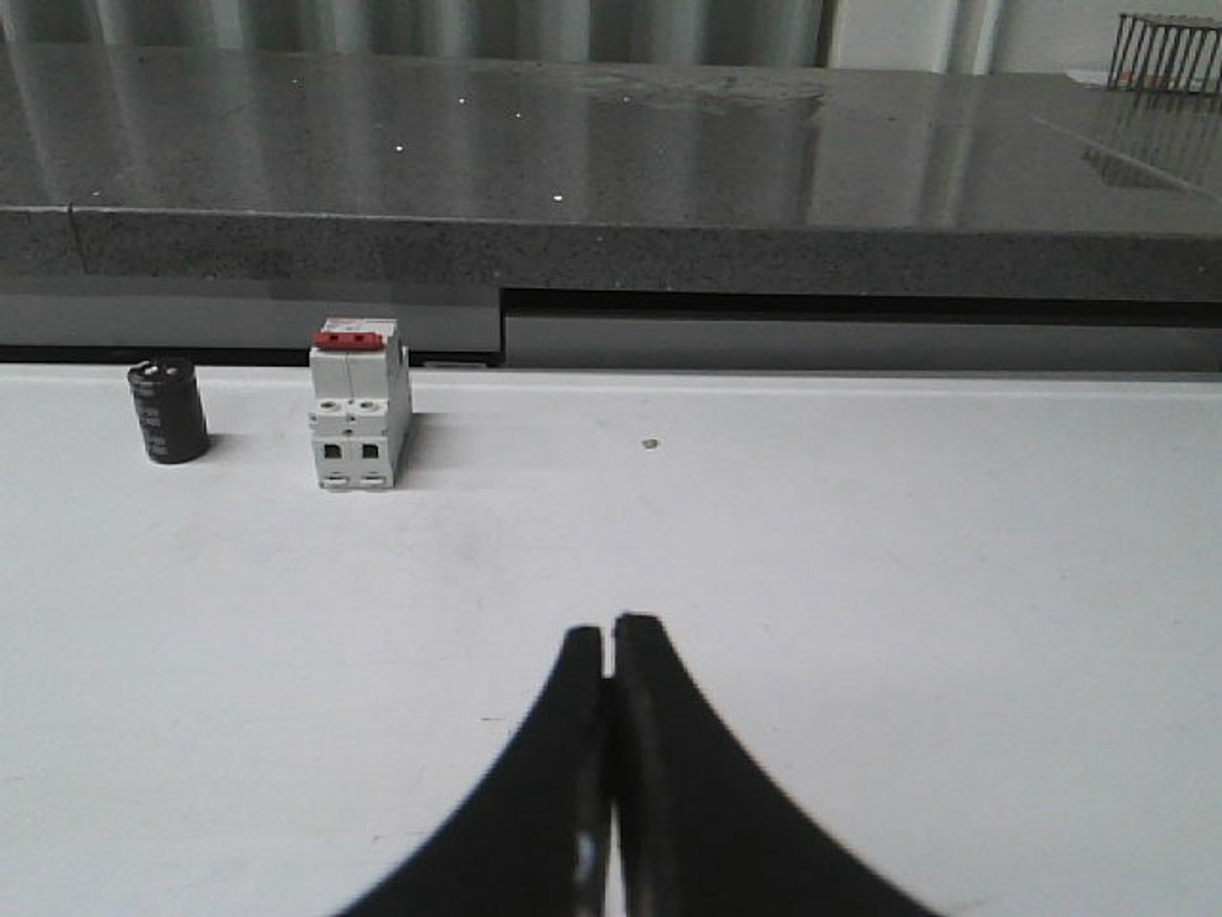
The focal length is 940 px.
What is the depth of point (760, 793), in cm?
7.6
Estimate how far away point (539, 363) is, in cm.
59.0
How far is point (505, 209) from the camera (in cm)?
53.7
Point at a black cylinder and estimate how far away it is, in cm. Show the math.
Location: (163, 383)
Opposite edges: (157, 360), (182, 460)
Apparent size = sqrt((182 - 157)^2 + (460 - 360)^2) = 103 px
Actual size: about 5.1 cm
Distance = focal length * actual size / apparent size = 940 * 5.1 / 103 = 46.5 cm
